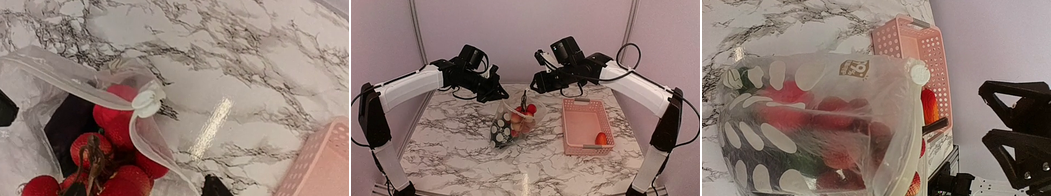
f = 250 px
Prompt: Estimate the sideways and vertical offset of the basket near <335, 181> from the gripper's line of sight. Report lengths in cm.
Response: Shift it 29.3 cm to the right and 18.0 cm down.

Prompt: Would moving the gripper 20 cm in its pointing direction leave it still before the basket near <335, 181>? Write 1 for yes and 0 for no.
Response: 0

